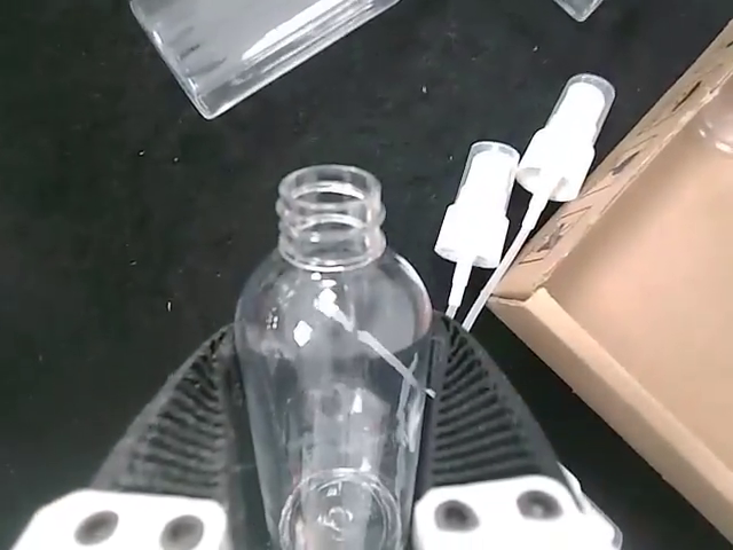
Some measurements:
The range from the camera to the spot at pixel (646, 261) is 191 mm.
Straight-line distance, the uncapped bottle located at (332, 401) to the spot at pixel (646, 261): 141 mm.
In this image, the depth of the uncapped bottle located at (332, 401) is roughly 109 mm.
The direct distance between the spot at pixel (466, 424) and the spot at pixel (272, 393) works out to 41 mm.
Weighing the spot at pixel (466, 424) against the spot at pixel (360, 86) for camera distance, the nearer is the spot at pixel (466, 424).
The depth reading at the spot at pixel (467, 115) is 192 mm.
